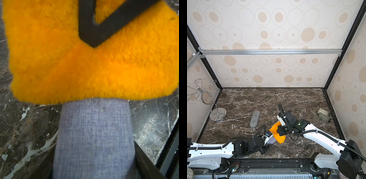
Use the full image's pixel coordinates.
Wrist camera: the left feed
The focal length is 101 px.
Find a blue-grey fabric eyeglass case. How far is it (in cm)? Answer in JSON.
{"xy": [93, 136], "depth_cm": 6.8}
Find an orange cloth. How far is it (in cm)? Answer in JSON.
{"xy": [93, 65], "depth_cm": 7.3}
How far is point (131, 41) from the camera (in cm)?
7.0
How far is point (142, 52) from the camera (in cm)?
7.1
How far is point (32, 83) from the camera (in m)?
0.07
